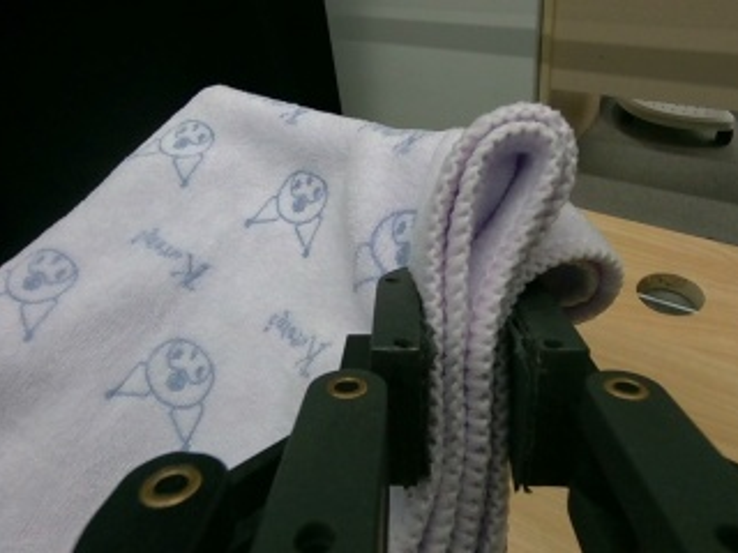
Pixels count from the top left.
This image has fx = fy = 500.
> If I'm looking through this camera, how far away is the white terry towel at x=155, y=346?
Roughly 12.8 cm.
